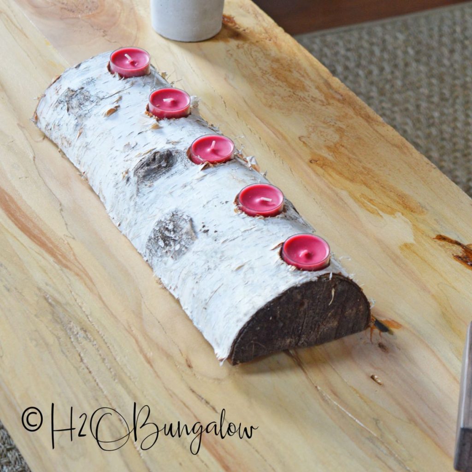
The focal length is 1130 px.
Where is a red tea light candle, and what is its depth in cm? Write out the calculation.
Position in the image: (306, 252)
Edges: (281, 247), (329, 256)
Size in pixels = √((329 - 281)² + (256 - 247)²) = 49 px
Actual size ≈ 3.9 cm
Distance from the camera = focal length × actual size / size in pixels = 1130 × 3.9 / 49 = 89.9 cm
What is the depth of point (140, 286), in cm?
98.0
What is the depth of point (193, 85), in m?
1.18
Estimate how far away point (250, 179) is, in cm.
97.9
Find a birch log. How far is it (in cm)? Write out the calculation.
Position in the image: (196, 217)
Edges: (59, 78), (319, 342)
Size in pixels = √((319 - 59)² + (342 - 78)²) = 371 px
Actual size ≈ 31.6 cm
Distance from the camera = focal length × actual size / size in pixels = 1130 × 31.6 / 371 = 96.2 cm
